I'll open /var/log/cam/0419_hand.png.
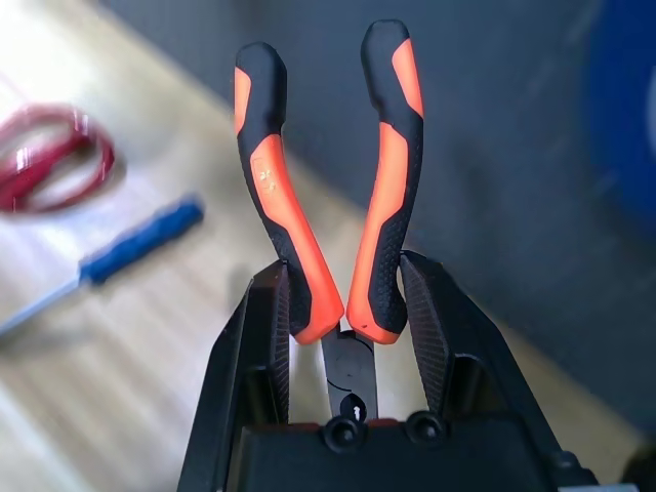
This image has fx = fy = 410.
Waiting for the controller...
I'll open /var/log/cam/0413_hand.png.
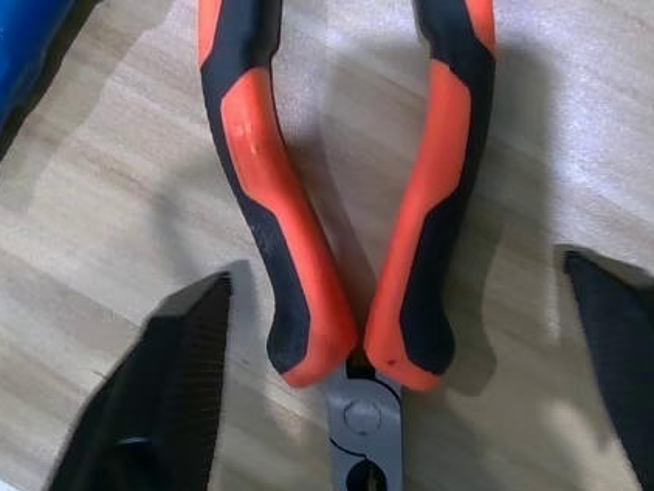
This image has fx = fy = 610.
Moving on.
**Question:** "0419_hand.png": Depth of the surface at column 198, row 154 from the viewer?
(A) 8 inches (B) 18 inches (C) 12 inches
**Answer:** (C) 12 inches

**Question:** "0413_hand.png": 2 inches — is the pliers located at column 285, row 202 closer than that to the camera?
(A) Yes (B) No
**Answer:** (B) No

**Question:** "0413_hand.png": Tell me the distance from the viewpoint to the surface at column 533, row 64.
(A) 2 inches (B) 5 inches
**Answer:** (B) 5 inches

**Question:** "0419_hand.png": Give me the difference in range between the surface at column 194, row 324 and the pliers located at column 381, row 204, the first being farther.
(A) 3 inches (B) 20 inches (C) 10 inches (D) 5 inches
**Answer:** (D) 5 inches

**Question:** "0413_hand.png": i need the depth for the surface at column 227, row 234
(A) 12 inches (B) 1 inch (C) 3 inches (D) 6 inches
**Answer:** (D) 6 inches

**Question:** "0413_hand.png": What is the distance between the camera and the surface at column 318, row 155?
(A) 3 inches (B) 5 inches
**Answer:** (B) 5 inches

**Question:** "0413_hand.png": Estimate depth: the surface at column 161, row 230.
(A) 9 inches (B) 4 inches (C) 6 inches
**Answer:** (C) 6 inches

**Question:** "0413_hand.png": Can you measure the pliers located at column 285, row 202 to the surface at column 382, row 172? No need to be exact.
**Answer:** 1 inch

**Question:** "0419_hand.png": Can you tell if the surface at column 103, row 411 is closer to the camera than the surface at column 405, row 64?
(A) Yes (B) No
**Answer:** (B) No

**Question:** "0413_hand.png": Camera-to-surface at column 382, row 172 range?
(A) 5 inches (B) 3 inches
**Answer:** (A) 5 inches

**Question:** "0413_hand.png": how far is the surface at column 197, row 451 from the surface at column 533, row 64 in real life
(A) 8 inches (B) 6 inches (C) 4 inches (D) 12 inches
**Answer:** (C) 4 inches

